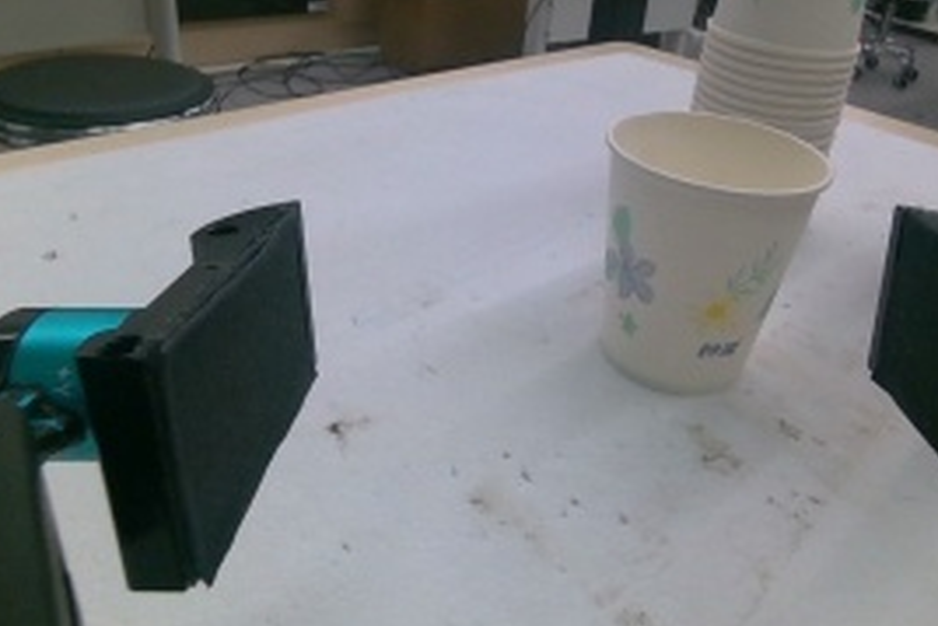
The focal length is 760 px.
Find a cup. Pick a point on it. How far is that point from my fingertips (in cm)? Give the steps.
Where the fingertips would meet: pixel (590, 291), depth ≈ 11.4 cm
Cup: pixel (740, 162), depth ≈ 27.8 cm
Forward = object depth - fingertip depth = 27.8 - 11.4 = 16.4 cm
Right of the fingertips ≈ 6.9 cm
Down from the fingertips ≈ -3.6 cm
Distance = √(forward² + right² + down²) = √(16.4² + 6.9² + (-3.6)²) = 18.2 cm
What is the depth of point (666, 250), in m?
0.234
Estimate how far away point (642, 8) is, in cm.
154.1
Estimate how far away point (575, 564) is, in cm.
19.5
